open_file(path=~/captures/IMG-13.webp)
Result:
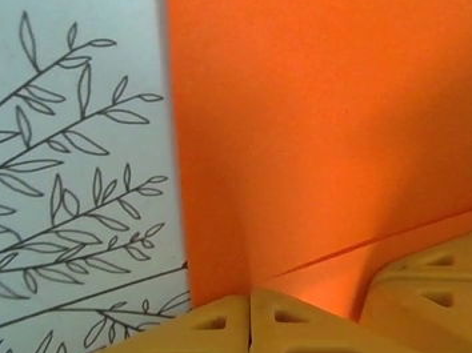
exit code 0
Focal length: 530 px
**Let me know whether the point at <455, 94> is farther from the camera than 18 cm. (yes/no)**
No.

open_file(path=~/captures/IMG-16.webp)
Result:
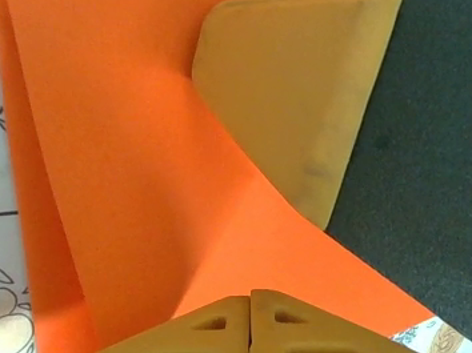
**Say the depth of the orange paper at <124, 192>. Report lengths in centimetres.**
10.1 cm.

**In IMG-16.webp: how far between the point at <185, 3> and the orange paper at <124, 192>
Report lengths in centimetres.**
3.8 cm.

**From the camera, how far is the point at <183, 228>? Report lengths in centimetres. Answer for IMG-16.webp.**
11.3 cm.

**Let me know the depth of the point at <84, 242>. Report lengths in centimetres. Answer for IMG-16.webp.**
10.1 cm.

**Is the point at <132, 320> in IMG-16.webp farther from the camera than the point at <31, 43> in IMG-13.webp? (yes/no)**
Yes.

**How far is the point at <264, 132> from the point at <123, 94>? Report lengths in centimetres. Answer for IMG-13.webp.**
2.4 cm.

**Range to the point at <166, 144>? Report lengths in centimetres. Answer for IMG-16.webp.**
10.3 cm.

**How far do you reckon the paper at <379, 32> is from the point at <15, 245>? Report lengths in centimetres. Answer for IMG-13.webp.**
6.5 cm.

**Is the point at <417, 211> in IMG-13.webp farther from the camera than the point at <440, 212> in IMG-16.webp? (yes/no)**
Yes.

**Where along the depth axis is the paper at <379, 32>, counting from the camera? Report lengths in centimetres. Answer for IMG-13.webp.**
8.6 cm.

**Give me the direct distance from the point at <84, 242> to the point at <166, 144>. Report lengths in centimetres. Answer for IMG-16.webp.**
2.4 cm.

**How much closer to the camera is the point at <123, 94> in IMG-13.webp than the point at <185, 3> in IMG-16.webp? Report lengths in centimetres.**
2.2 cm.

